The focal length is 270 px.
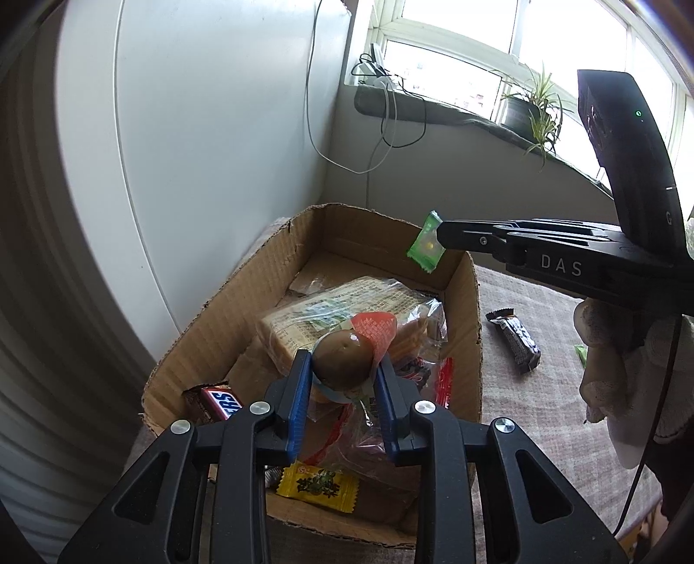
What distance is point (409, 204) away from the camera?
2.284ft

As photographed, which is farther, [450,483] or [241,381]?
[241,381]

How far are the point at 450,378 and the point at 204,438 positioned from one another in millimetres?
164

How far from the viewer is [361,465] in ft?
0.403

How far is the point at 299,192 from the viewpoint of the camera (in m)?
0.484

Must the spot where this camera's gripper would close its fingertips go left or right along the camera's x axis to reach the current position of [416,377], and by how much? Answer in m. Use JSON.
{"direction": "right", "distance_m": 0.050}

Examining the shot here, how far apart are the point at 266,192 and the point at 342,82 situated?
0.440m

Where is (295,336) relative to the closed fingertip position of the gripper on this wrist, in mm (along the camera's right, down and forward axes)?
(-29, -4, 35)

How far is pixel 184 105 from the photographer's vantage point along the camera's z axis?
0.125 meters

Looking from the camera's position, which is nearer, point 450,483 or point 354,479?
point 450,483

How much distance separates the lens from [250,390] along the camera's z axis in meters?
0.174

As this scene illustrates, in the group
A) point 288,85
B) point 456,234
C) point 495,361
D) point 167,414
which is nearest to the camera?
point 167,414

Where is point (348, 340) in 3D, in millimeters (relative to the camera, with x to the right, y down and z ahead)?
(3, 22, 111)

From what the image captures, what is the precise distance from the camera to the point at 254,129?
0.777 ft

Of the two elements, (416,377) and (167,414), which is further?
(416,377)

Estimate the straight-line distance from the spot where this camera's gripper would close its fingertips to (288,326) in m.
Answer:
0.057

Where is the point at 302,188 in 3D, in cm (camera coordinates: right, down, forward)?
(-7.8, -19.8, 50.1)

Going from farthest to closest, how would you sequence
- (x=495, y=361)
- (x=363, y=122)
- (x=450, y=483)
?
1. (x=363, y=122)
2. (x=495, y=361)
3. (x=450, y=483)

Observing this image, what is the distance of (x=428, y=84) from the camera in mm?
812

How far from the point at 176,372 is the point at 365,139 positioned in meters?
0.662

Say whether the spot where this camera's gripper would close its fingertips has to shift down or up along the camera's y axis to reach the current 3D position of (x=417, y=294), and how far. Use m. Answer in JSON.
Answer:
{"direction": "up", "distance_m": 0.031}

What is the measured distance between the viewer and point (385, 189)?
0.683 metres

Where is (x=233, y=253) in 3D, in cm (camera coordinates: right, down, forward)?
(-12.0, -3.9, 27.6)

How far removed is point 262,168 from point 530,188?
70.6 centimetres

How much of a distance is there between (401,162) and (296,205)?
32.7cm

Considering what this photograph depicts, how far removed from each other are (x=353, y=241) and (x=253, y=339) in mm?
154

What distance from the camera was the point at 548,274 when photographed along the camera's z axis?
3.16 inches
